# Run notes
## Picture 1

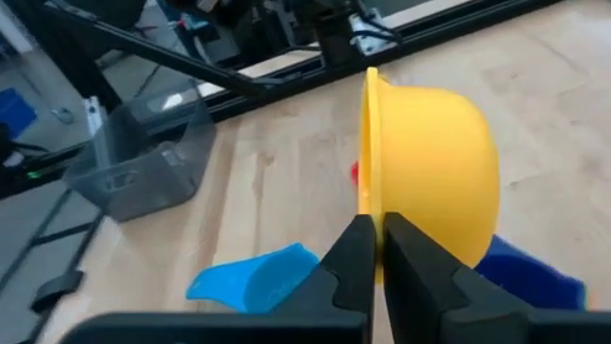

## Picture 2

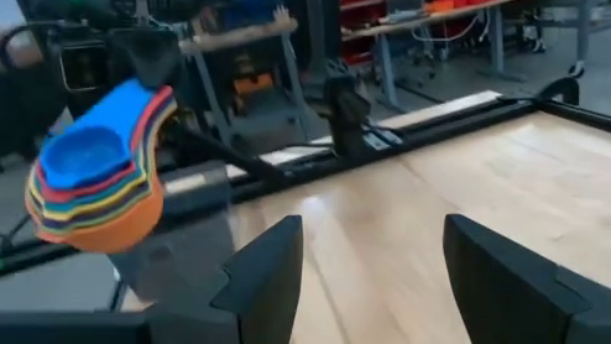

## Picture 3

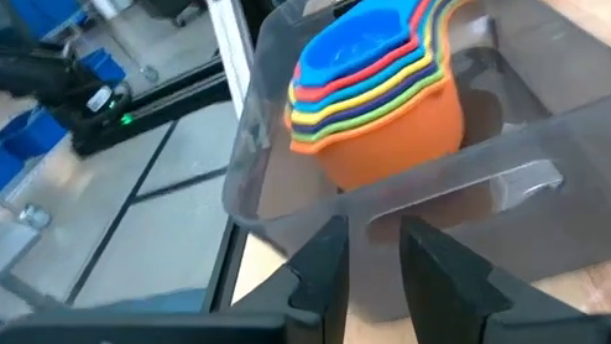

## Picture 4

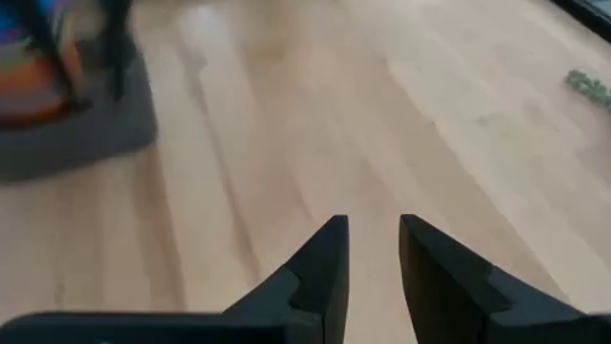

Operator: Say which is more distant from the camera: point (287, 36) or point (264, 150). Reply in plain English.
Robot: Point (287, 36).
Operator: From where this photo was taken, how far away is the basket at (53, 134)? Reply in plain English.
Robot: Approximately 28.1 cm.
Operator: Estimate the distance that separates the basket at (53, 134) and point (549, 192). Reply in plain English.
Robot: They're about 37.3 cm apart.
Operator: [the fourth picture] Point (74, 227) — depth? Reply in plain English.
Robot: 28.2 cm from the camera.
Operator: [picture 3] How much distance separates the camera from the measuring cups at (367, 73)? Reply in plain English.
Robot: Somewhere near 15.2 cm.
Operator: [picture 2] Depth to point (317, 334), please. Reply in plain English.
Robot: Point (317, 334) sits about 36.5 cm away.
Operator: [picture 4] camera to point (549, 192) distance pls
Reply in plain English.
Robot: Estimated at 31.0 cm.
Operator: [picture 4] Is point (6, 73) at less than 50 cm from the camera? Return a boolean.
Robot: true
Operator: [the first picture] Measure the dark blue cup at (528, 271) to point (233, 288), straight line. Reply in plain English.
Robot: Close to 20.8 cm.
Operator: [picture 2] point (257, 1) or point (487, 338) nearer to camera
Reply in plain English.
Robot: I'd say point (487, 338).
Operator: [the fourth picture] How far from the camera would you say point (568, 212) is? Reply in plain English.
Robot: I'd estimate 29.8 cm.
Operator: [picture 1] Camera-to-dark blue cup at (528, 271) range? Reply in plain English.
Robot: That's 21.3 cm.
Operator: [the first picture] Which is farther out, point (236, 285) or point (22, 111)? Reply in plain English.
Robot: Point (22, 111) lies farther out.
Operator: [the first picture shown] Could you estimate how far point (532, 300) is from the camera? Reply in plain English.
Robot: Estimated at 21.7 cm.
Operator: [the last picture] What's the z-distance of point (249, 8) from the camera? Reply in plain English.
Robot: 47.0 cm.
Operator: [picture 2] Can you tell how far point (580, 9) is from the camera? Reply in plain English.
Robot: 288.5 cm or so.
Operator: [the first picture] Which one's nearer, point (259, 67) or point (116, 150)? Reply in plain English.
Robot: Point (116, 150) is the nearer one.
